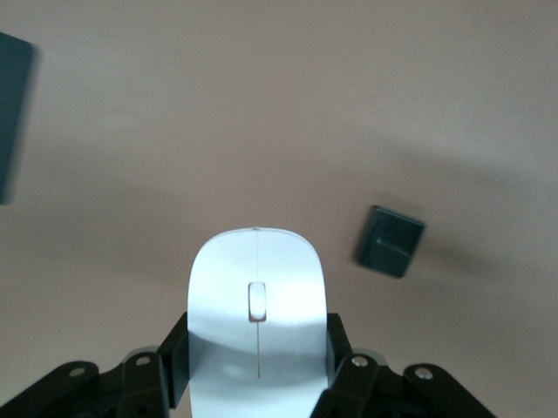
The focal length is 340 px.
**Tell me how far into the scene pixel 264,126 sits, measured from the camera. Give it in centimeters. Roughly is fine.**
43 cm

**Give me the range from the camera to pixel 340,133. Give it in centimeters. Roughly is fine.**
43 cm

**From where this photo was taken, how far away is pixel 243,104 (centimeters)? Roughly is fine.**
42 cm

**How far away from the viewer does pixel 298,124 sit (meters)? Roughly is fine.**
0.43 m

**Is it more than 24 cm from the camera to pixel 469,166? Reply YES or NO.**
YES

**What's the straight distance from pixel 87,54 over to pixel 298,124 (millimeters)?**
271 mm

